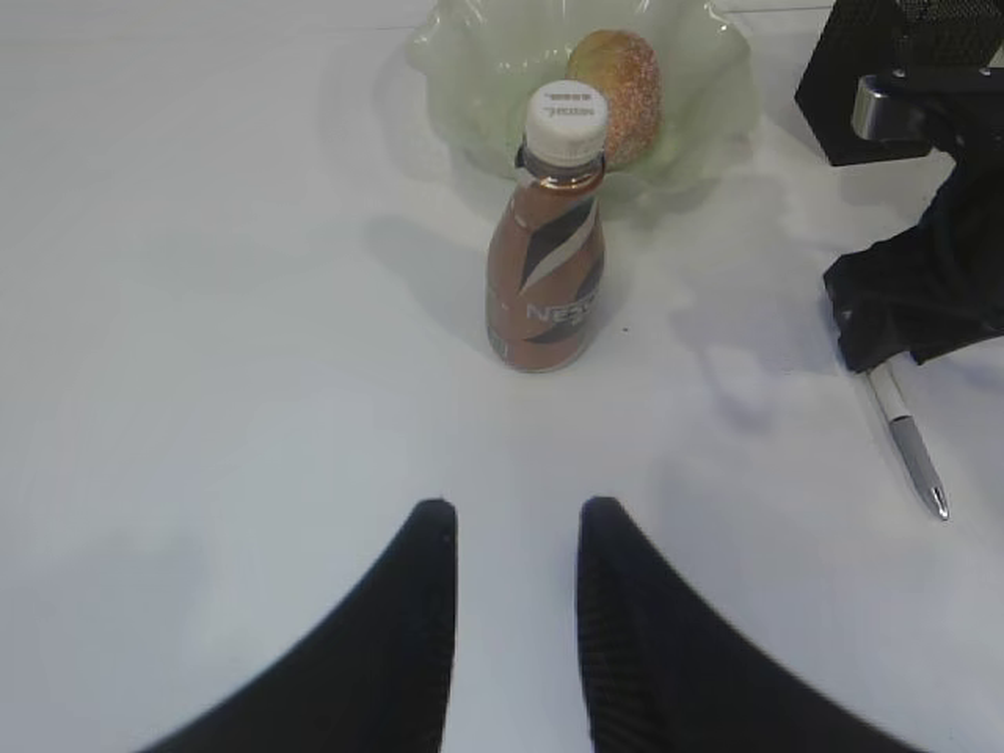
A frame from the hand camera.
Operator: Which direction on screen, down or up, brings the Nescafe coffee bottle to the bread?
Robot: up
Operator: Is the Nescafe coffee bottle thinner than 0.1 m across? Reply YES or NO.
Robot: YES
